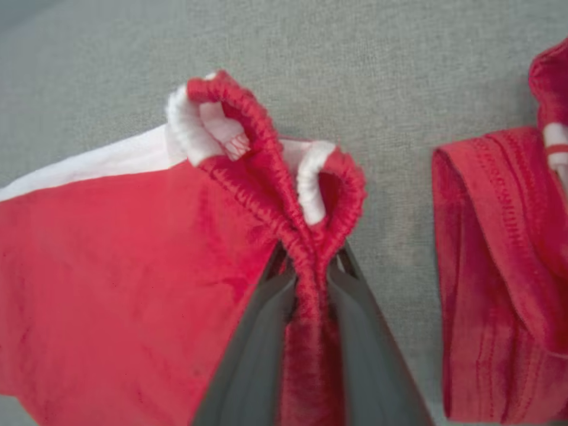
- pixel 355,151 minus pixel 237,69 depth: -3 centimetres
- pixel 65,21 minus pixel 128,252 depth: 5 centimetres
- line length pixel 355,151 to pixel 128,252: 15 centimetres
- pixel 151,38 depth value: 20 centimetres
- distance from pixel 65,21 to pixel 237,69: 18 centimetres
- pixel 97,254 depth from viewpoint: 20 centimetres
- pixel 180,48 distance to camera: 19 centimetres
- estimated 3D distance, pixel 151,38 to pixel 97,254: 15 centimetres
